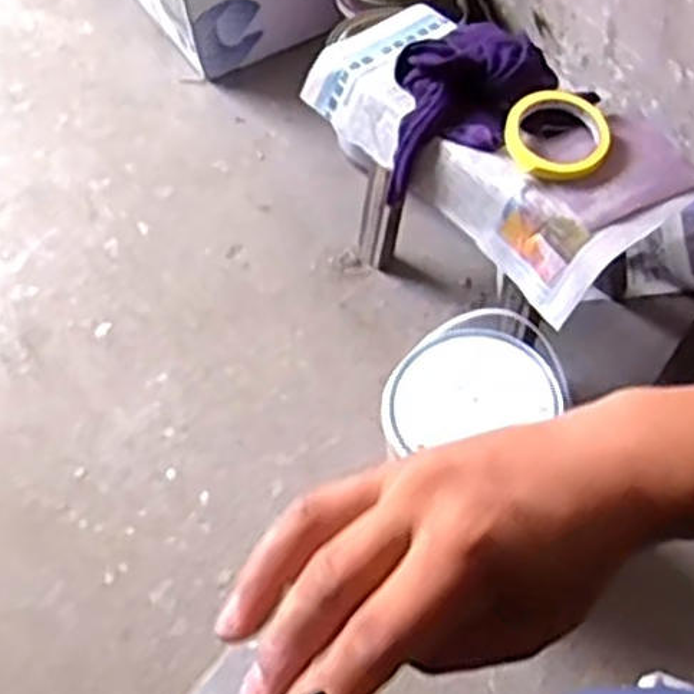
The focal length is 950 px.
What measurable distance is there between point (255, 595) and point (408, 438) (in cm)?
47.3

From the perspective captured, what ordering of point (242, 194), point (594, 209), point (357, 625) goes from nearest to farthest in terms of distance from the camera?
point (357, 625) < point (594, 209) < point (242, 194)

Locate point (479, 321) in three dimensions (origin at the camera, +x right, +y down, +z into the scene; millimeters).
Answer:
(125, -25, 893)

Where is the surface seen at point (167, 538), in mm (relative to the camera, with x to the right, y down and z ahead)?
(-164, 175, 973)

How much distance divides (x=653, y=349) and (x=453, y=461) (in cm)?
75.7

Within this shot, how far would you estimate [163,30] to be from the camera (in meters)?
1.40

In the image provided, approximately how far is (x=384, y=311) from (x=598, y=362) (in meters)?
0.25

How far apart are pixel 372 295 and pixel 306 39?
1.427 ft

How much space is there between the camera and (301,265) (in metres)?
1.16

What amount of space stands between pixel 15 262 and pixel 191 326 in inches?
9.44

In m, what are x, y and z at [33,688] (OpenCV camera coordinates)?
(-0.259, 0.282, 0.910)

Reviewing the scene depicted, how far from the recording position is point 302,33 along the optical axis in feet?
4.30

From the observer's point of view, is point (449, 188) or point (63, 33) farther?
point (63, 33)

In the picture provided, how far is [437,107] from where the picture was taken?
34.96 inches

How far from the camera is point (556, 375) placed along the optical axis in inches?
32.73

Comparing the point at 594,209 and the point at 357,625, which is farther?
the point at 594,209

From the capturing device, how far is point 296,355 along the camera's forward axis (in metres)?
1.07

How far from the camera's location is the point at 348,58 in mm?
982

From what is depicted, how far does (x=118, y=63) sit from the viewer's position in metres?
1.41

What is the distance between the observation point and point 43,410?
3.513 ft

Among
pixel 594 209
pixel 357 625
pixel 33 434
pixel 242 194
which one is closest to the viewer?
pixel 357 625

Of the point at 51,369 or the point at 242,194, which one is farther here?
the point at 242,194

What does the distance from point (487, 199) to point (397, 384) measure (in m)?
0.19
